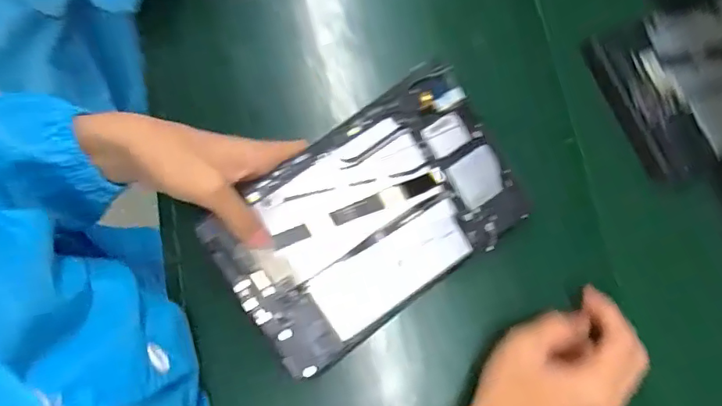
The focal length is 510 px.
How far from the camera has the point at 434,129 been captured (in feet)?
1.386

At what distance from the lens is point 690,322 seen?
0.533m

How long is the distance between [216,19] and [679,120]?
46.4 cm

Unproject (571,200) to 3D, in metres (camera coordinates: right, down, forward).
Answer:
(0.187, -0.002, 0.450)

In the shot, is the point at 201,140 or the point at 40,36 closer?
the point at 201,140

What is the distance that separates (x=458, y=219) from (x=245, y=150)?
0.601 ft

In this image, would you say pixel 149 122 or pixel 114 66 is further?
pixel 114 66

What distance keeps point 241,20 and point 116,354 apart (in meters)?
0.386

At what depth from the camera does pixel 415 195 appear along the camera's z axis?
1.374 ft

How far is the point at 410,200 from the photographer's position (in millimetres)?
417

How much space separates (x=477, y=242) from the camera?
0.432 meters

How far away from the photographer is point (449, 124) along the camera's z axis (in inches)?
16.72

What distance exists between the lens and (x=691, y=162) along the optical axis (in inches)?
18.06

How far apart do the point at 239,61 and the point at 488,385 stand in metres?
0.435

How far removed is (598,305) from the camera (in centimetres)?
39.4

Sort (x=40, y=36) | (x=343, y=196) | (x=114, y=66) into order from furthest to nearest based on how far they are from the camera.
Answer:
(x=114, y=66) > (x=40, y=36) > (x=343, y=196)

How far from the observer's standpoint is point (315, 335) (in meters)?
0.405

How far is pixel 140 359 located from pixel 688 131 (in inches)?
19.13

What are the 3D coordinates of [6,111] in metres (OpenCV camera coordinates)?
(-0.258, -0.067, 0.368)

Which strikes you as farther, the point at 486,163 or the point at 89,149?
the point at 486,163

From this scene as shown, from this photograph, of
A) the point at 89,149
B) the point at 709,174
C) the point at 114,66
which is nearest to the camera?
the point at 89,149

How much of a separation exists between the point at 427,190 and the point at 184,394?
9.33 inches

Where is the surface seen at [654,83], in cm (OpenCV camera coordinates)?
(27.1, -11.0, 46.8)
